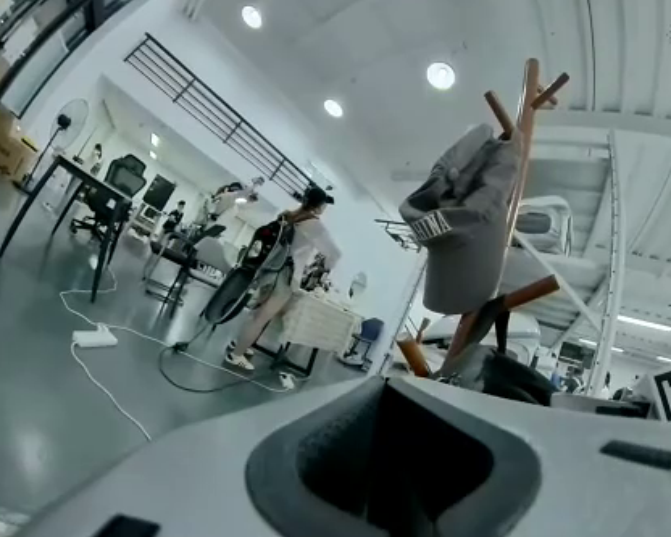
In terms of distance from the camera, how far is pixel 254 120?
4817mm

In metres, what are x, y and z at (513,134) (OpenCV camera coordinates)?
(0.262, -0.205, 0.275)

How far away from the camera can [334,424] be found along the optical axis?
7.4cm

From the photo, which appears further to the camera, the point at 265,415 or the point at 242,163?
the point at 242,163

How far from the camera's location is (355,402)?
3.32 inches

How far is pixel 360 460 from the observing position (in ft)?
0.28

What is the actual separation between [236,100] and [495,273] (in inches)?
234.25

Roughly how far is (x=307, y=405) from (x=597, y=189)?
3.794ft

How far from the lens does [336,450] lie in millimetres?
75

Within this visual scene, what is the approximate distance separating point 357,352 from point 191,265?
8.752 feet

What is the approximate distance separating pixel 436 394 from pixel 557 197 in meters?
0.87

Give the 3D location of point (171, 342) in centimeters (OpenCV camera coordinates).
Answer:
(-119.8, 53.4, 162.3)

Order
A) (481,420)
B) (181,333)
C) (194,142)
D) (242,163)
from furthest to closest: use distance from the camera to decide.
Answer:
(242,163)
(194,142)
(181,333)
(481,420)

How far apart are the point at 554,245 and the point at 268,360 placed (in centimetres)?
233.8

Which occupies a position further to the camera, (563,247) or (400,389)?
(563,247)

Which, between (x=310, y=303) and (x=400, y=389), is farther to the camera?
(x=310, y=303)

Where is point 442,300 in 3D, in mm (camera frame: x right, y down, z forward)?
(128, 40, 272)

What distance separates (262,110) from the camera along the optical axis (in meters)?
4.82

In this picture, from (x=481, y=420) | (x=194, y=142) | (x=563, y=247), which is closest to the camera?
(x=481, y=420)

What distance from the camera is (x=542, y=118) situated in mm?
1152

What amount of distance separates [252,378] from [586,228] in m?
2.30

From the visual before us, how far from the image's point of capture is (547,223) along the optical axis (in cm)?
53.8

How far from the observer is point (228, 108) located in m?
4.45
